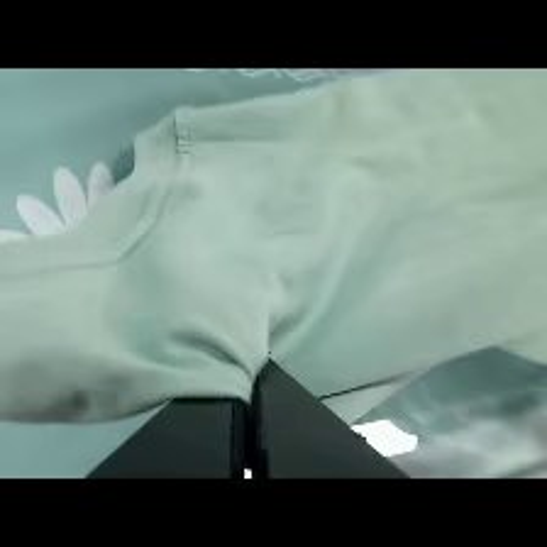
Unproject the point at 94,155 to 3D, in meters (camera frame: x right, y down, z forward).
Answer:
(-0.079, -0.063, 0.288)

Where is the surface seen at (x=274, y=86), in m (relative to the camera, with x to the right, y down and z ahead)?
(0.011, -0.110, 0.329)

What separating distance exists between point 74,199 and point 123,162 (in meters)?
0.031

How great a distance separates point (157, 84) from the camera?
302mm

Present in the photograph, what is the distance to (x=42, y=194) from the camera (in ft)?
0.908

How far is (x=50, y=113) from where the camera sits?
276 mm

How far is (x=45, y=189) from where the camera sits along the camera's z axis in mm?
277

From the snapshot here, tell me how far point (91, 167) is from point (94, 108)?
2.9cm

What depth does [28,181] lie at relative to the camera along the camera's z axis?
27.3cm

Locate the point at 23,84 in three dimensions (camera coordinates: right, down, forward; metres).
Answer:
(-0.106, -0.091, 0.269)

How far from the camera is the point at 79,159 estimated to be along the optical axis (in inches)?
11.20

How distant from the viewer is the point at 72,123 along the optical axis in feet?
0.924

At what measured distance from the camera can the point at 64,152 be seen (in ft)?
0.921

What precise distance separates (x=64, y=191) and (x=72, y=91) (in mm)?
48

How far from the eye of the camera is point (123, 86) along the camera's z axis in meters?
0.293
